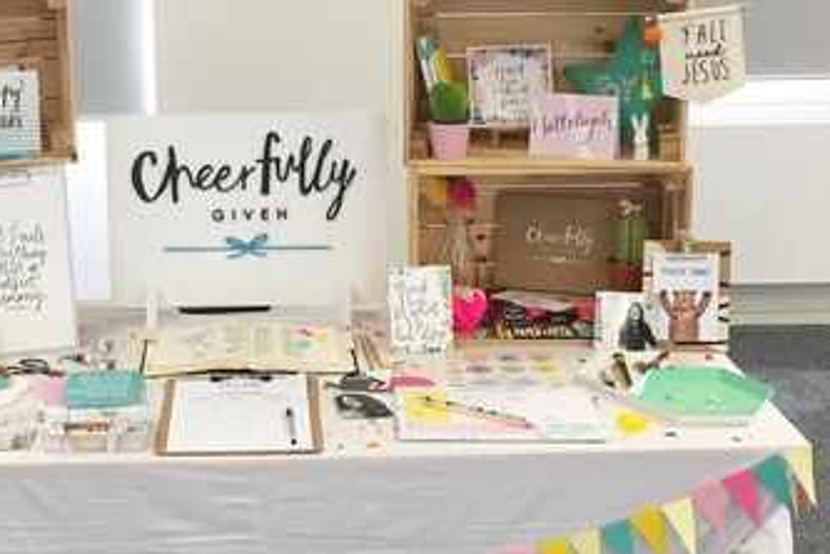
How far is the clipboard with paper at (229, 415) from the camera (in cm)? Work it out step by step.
Edge pixels: (160, 419), (321, 419)
Actual size across the line of sight ≈ 21.1 cm
Size in pixels = 321 − 160 = 161 px
Focal length ≈ 1420 px
Depth = focal length × actual size / size in pixels = 1420 × 21.1 / 161 = 186.1 cm
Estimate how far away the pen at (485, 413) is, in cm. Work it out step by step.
Edge pixels: (424, 399), (533, 424)
Actual size across the line of sight ≈ 14.6 cm
Size in pixels = √((533 − 424)² + (424 − 399)²) = 112 px
Depth = focal length × actual size / size in pixels = 1420 × 14.6 / 112 = 185.1 cm
